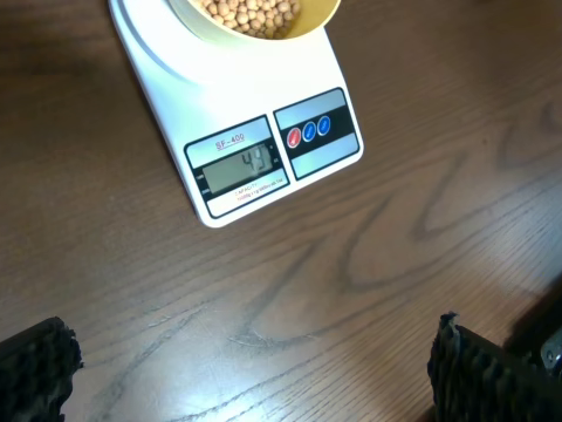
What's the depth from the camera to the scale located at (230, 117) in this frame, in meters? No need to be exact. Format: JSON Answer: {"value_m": 0.27}
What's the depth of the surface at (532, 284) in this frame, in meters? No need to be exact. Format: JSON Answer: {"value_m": 0.43}
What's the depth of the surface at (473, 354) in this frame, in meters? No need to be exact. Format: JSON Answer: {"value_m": 0.09}
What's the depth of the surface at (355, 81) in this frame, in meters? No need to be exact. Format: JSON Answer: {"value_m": 0.34}
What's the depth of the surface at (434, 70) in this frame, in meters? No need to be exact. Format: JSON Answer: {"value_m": 0.39}
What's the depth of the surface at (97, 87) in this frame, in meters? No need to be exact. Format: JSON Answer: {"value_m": 0.25}
